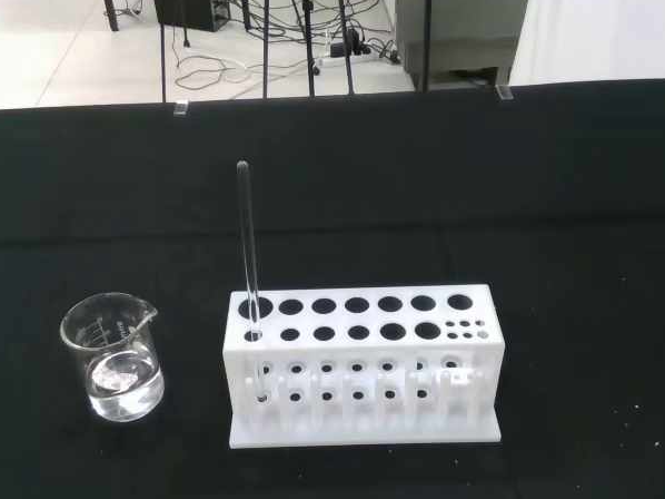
The distance from the camera to the surface at 376,136 is 967 mm.
The surface at 376,136 and the surface at 230,170 are 215 mm apart.
Looking through the camera, the surface at 278,60 is about 2786 mm away.
Relative to the surface at 603,208, the surface at 310,121 is further back by 174 mm.
The depth at the surface at 230,170 is 906 mm.
Straight-line distance, the surface at 310,121 to the surface at 603,208: 422 mm.
